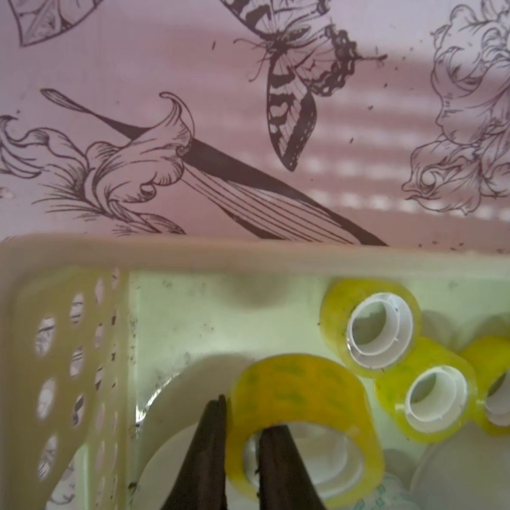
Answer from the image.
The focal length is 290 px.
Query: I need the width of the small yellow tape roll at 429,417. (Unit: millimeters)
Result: Around 47 mm across.
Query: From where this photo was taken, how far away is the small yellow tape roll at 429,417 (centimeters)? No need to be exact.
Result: 16 cm, roughly.
